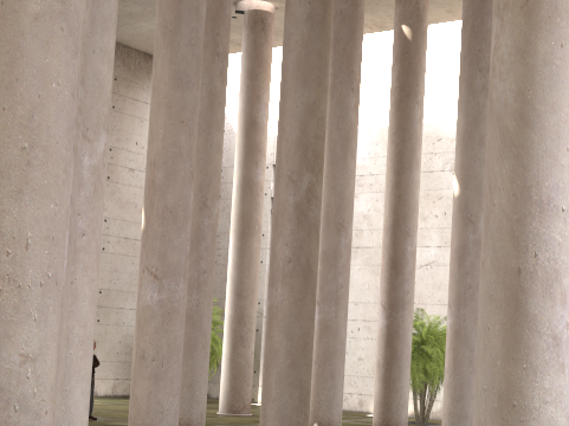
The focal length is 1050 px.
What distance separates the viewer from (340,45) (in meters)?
23.4

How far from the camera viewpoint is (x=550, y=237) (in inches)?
322

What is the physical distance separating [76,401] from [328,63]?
6930mm

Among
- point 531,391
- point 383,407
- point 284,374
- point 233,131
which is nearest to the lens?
point 531,391

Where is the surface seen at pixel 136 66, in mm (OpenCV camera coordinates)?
(-4454, -4401, 32528)

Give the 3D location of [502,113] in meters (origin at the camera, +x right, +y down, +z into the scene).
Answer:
(1.77, -0.81, 8.48)

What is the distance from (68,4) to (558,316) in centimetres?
459

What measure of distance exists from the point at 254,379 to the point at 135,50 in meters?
10.6

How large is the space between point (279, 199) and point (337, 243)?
5.92 m

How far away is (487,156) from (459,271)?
12.2 m

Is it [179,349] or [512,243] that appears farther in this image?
[179,349]

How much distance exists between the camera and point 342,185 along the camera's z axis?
75.3ft

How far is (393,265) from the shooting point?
23.5 metres

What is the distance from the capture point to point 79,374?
1426cm

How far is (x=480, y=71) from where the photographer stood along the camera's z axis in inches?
825

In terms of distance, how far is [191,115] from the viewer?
1732cm

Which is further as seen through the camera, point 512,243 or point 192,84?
point 192,84

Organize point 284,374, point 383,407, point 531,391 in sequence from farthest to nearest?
point 383,407 > point 284,374 > point 531,391

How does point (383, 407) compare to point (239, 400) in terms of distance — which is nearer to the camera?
point (383, 407)

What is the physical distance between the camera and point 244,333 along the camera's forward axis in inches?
1033

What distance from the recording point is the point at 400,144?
2385cm

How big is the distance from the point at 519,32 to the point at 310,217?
8759 millimetres

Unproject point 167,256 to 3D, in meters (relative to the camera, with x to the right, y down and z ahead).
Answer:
(-1.86, 0.70, 16.90)
